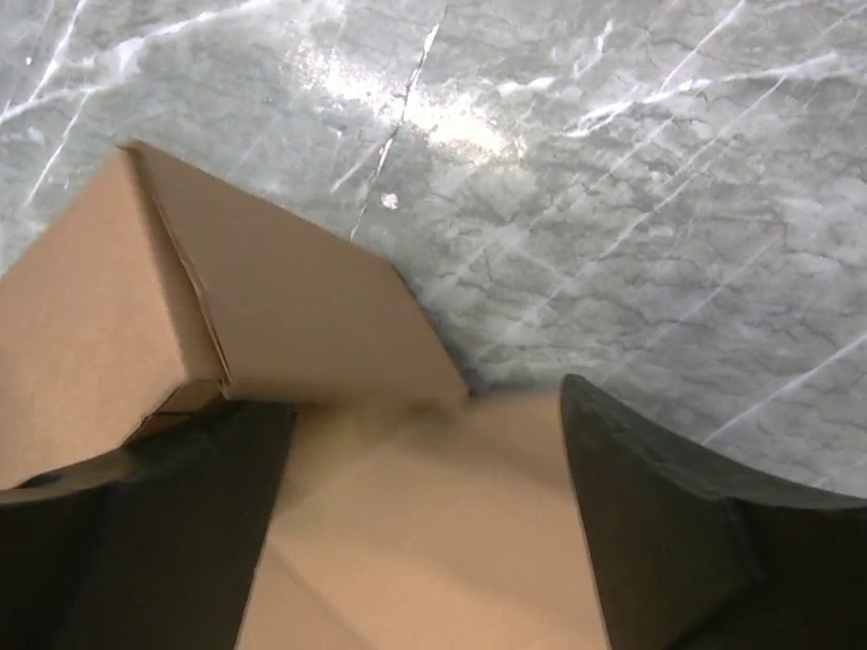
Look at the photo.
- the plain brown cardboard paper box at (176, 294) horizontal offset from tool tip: left 4.2 cm
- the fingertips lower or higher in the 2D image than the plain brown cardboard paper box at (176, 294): lower
